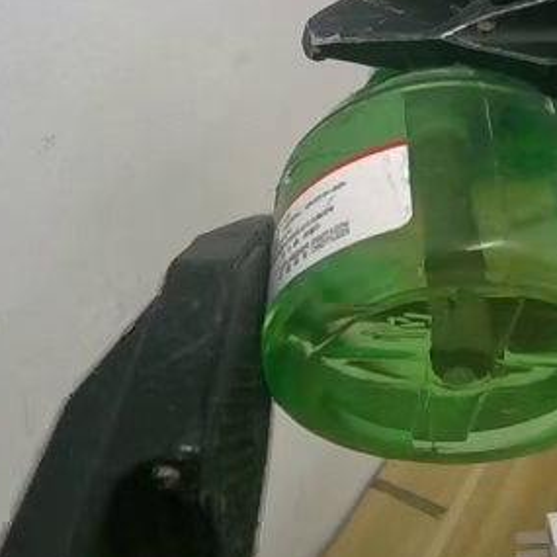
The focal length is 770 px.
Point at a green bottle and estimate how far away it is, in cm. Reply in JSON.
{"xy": [466, 309], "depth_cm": 7.2}
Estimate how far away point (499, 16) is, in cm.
8.6
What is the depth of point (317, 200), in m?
0.081
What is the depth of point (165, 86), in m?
0.303
